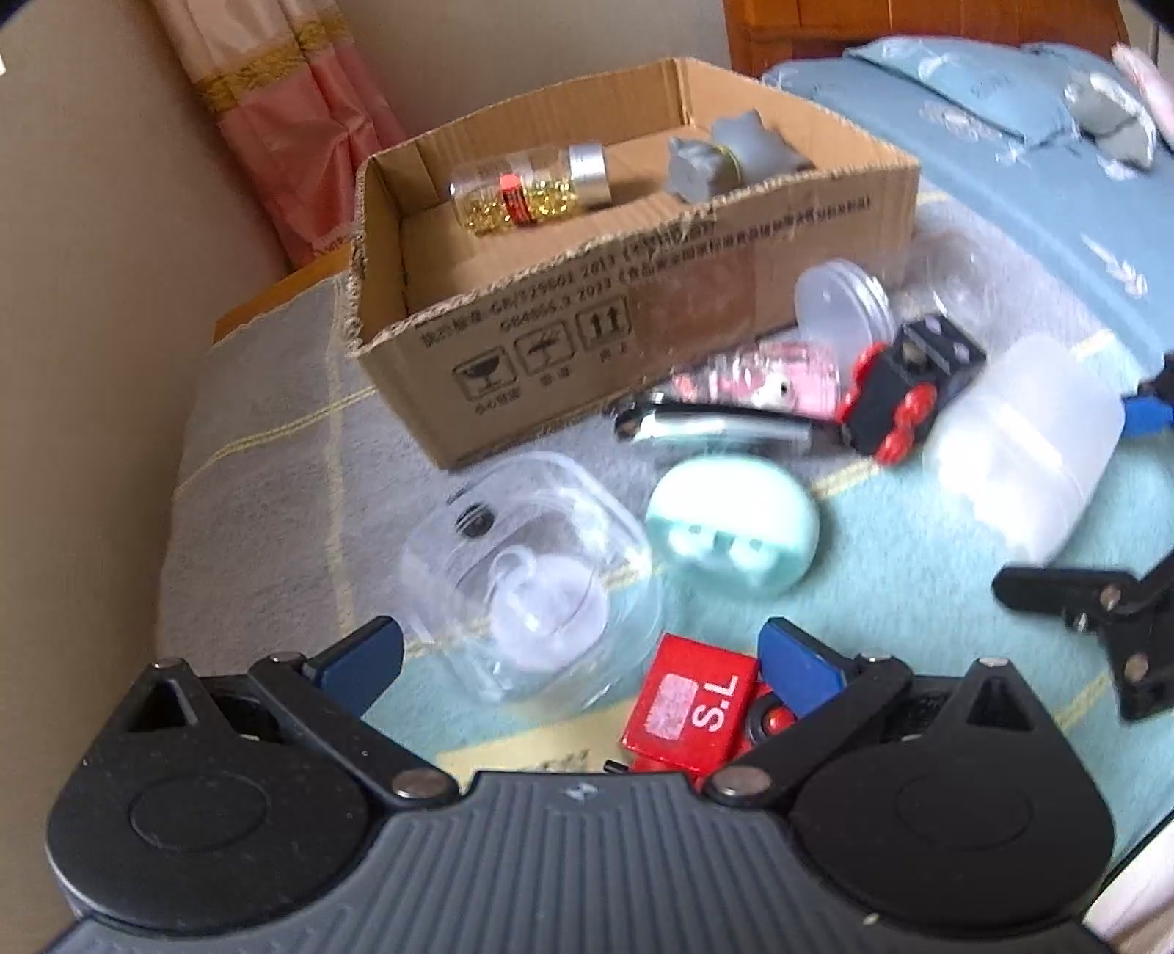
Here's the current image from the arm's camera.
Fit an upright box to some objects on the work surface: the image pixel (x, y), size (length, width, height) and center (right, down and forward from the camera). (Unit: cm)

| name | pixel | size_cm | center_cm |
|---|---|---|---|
| mint green round case | [736, 525] | [5.7, 4.4, 2.2] | [5.0, 1.8, 18.1] |

